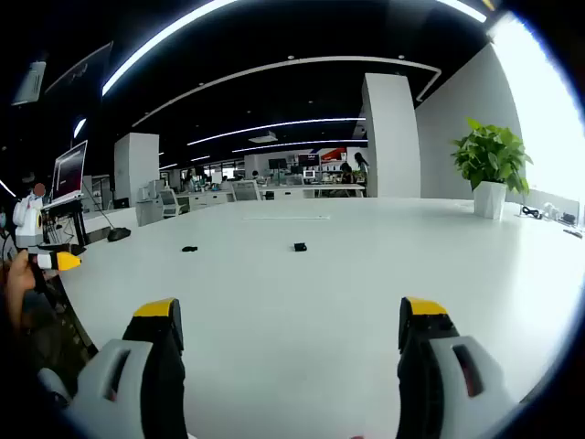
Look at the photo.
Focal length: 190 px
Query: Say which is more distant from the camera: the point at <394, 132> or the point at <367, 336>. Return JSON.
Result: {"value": "point at <394, 132>"}
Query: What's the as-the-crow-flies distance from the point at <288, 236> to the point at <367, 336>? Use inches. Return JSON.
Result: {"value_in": 13.8}
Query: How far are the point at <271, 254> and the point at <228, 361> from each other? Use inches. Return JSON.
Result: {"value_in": 9.7}
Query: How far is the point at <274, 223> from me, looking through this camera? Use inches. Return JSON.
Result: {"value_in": 24.9}
